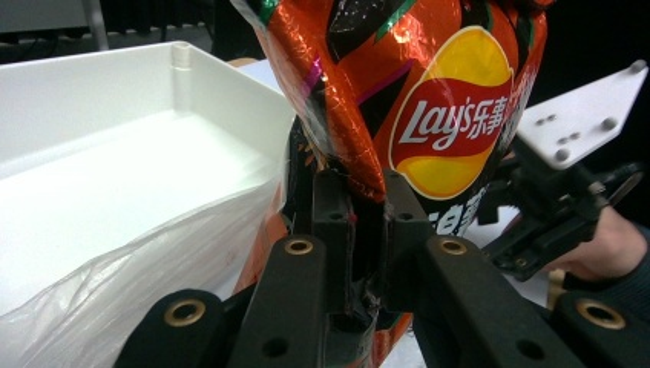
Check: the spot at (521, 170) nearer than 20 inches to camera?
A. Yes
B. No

A

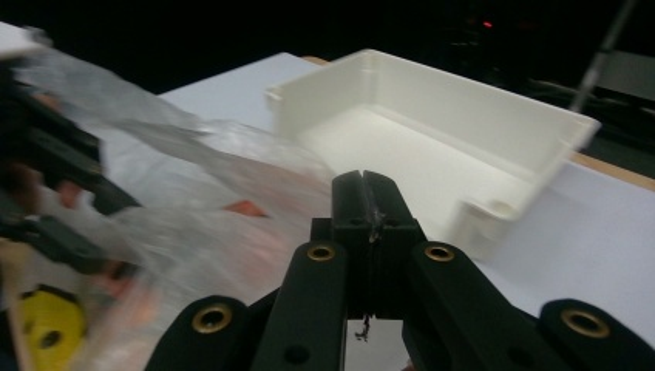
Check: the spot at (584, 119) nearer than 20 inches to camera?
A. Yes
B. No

A

